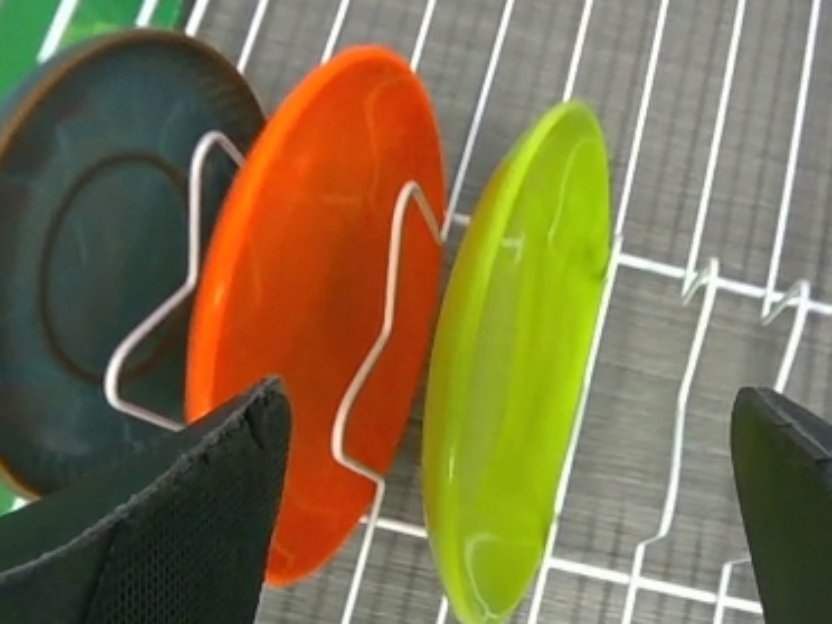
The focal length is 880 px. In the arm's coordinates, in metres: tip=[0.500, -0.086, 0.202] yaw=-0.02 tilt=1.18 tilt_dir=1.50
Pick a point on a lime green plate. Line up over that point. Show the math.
Lime green plate: pixel (479, 531)
Where the gripper would land: (463, 494)
Gap right in the image ~ -0.001 m
Gap up in the image ~ -0.017 m
Image right, in the arm's axes = (cos(yaw), sin(yaw)) = (cos(-0.02), sin(-0.02)) = (1.000, -0.020)
Image up, in the arm's axes = (-sin(yaw), cos(yaw)) = (0.020, 1.000)
Move = gap right * image right + gap up * image up = -0.001 * (1.000, -0.020) + (-0.017) * (0.020, 1.000) = (-0.001, -0.017) m
New position = tip + move = (0.500, -0.086) + (-0.001, -0.017) = (0.499, -0.103) m
Length of the move = sqrt((-0.001)**2 + (-0.017)**2) = 0.017 m
Lined up before the move (within 0.02 m)? 0.017 < 0.02, so yes
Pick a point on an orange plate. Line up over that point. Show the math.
Orange plate: pixel (296, 267)
Where the gripper would land: (463, 494)
Gap right in the image ~ -0.048 m
Gap up in the image ~ 0.046 m
Image right, in the arm's axes = (cos(yaw), sin(yaw)) = (cos(-0.02), sin(-0.02)) = (1.000, -0.020)
Image up, in the arm's axes = (-sin(yaw), cos(yaw)) = (0.020, 1.000)
Move = gap right * image right + gap up * image up = -0.048 * (1.000, -0.020) + 0.046 * (0.020, 1.000) = (-0.047, 0.047) m
New position = tip + move = (0.500, -0.086) + (-0.047, 0.047) = (0.453, -0.039) m
Length of the move = sqrt((-0.047)**2 + 0.047**2) = 0.066 m
Lined up before the move (within 0.02 m)? 0.066 >= 0.02, so no
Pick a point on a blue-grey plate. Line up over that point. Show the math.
Blue-grey plate: pixel (61, 240)
Where the gripper would land: (463, 494)
Gap right in the image ~ -0.111 m
Gap up in the image ~ 0.057 m
Image right, in the arm's axes = (cos(yaw), sin(yaw)) = (cos(-0.02), sin(-0.02)) = (1.000, -0.020)
Image up, in the arm's axes = (-sin(yaw), cos(yaw)) = (0.020, 1.000)
Move = gap right * image right + gap up * image up = -0.111 * (1.000, -0.020) + 0.057 * (0.020, 1.000) = (-0.110, 0.059) m
New position = tip + move = (0.500, -0.086) + (-0.110, 0.059) = (0.390, -0.027) m
Length of the move = sqrt((-0.110)**2 + 0.059**2) = 0.125 m
Lined up before the move (within 0.02 m)? 0.125 >= 0.02, so no
